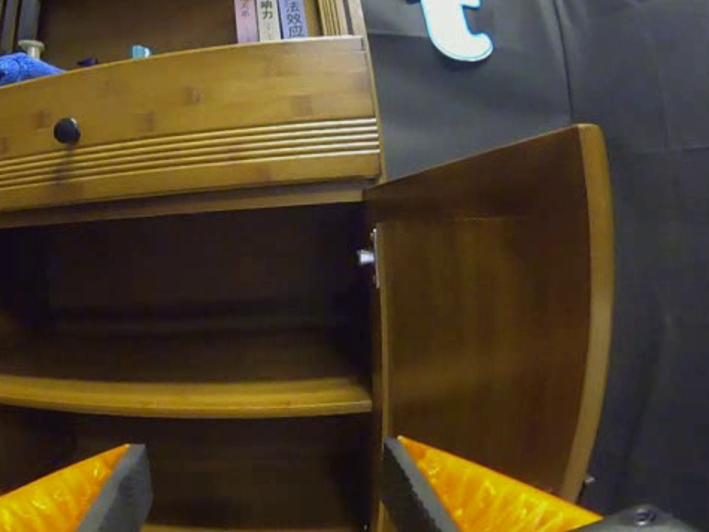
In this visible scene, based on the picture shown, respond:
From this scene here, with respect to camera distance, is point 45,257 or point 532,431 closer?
point 532,431

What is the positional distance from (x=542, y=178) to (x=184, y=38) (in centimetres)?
79.3

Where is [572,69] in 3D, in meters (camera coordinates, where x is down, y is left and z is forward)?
(-0.541, -0.587, 1.043)

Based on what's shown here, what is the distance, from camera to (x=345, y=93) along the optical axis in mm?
403

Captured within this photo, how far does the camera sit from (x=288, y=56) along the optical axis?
397 mm

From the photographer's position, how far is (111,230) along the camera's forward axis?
76.4cm

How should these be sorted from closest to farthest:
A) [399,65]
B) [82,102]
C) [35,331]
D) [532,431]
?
[532,431]
[82,102]
[35,331]
[399,65]

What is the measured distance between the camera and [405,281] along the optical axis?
346 millimetres

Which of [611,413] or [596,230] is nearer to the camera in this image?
[596,230]

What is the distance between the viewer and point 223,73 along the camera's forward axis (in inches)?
15.35

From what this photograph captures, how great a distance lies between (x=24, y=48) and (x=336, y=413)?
78.2cm

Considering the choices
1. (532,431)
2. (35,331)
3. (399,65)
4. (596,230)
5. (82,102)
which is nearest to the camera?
(596,230)

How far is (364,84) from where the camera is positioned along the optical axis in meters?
0.40

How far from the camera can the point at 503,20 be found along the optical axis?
1.01 m

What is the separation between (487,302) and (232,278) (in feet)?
2.11

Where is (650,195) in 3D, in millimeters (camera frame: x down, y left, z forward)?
(-155, -660, 897)

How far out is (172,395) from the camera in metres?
0.46

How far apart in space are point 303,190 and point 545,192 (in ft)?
0.92

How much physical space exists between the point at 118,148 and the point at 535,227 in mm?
363

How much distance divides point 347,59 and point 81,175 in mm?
277

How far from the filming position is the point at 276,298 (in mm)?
823

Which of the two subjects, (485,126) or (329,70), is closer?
(329,70)

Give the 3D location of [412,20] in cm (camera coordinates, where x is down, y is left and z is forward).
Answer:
(-62.7, -16.1, 96.0)
